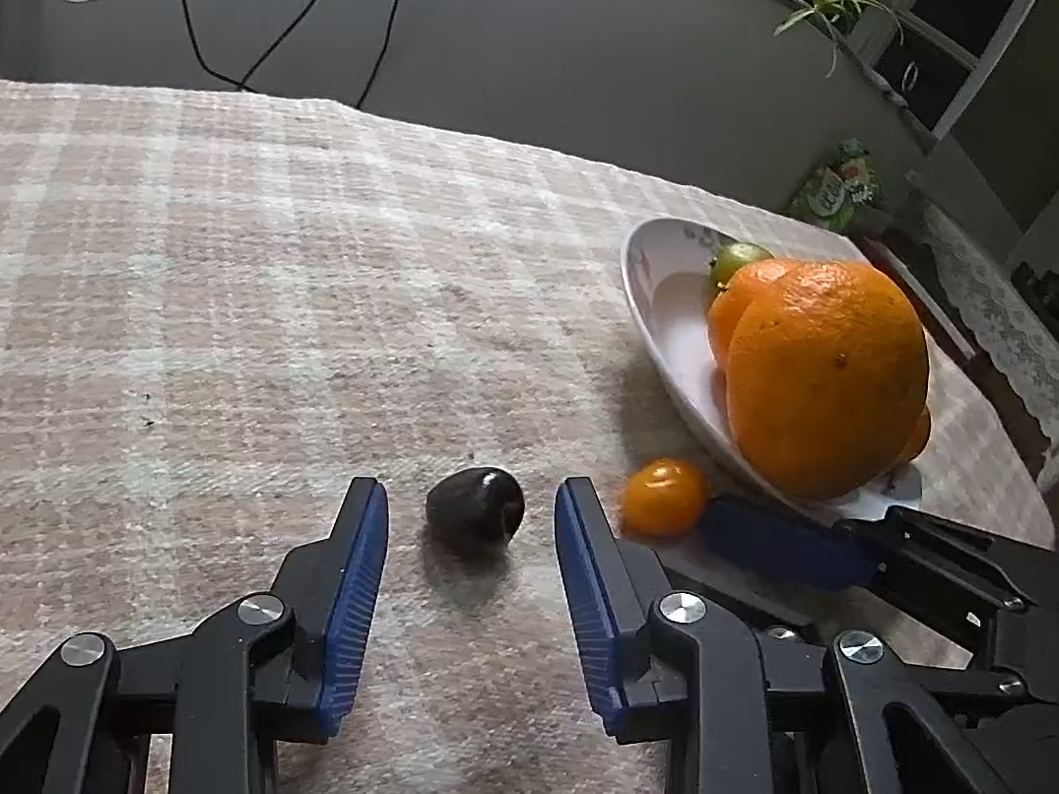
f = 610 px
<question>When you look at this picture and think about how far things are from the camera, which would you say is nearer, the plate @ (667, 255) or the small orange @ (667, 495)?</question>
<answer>Should be the small orange.</answer>
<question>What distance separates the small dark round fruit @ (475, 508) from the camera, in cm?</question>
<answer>Approximately 14.3 cm.</answer>
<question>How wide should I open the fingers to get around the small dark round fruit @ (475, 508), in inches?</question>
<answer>About 1.0 in.</answer>
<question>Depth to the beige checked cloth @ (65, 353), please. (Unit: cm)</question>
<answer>I'd say 13.8 cm.</answer>
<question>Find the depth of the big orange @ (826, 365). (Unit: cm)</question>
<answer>I'd estimate 14.3 cm.</answer>
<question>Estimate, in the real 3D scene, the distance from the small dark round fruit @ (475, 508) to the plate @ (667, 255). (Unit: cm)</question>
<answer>roughly 17.1 cm</answer>
